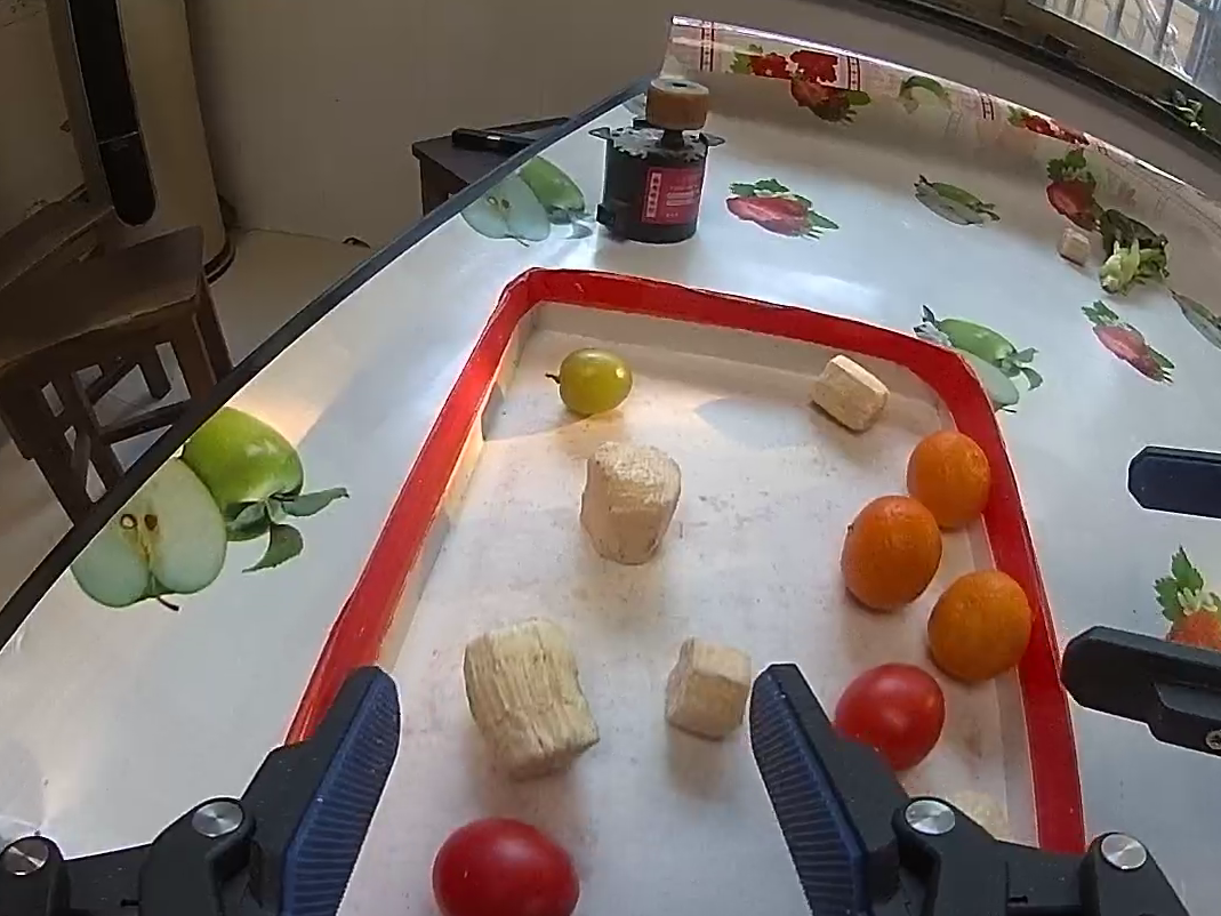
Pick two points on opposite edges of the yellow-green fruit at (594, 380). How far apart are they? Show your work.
Actual size ≈ 2.9 cm
Edge pixels: (560, 390), (632, 370)
Size in pixels = √((632 − 560)² + (390 − 370)²) = 75 px
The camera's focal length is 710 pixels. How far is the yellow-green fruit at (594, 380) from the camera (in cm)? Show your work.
Distance = focal length × actual size ÷ size in pixels = 710 × 2.9 ÷ 75 = 27.5 cm
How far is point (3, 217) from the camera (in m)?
1.301
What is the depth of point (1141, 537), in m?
0.248
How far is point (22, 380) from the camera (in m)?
0.803
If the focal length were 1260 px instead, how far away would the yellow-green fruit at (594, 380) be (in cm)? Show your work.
Distance = focal length × actual size ÷ size in pixels = 1260 × 2.9 ÷ 75 = 48.7 cm
